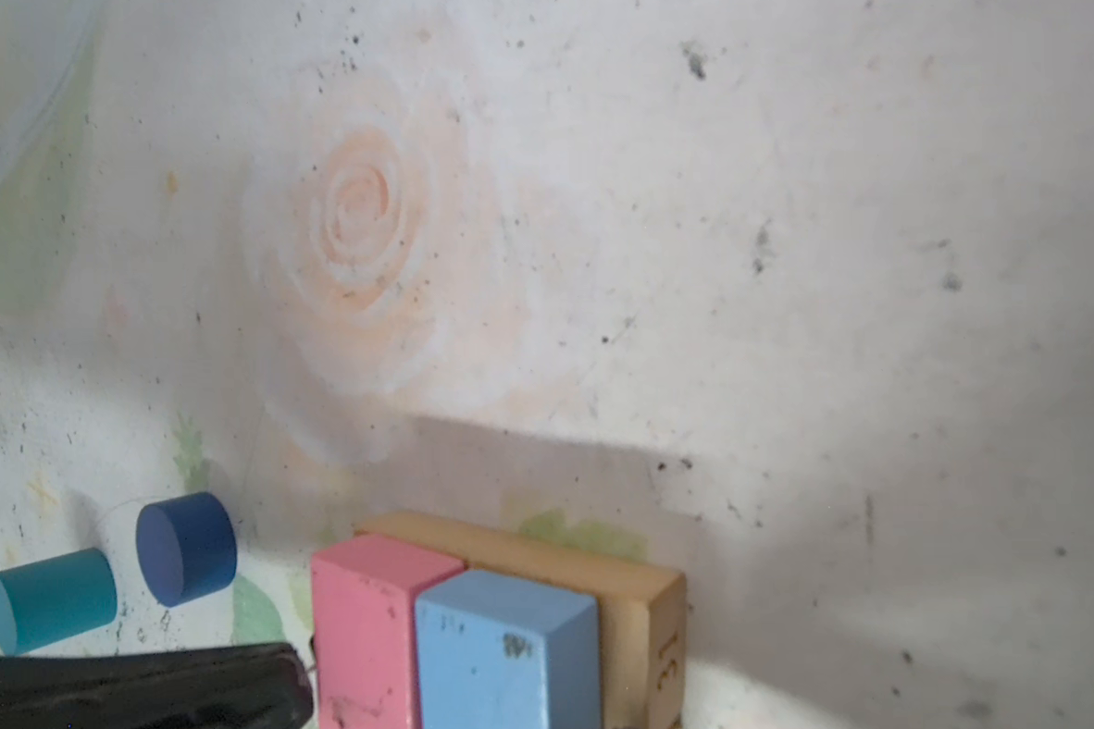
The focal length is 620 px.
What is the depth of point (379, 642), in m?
0.112
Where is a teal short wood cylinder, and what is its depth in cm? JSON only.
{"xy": [49, 601], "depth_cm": 22.9}
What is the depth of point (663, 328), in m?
0.108
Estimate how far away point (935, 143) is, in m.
0.084
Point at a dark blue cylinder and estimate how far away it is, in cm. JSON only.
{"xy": [185, 539], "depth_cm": 18.2}
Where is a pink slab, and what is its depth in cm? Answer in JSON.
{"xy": [370, 574], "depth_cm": 11.3}
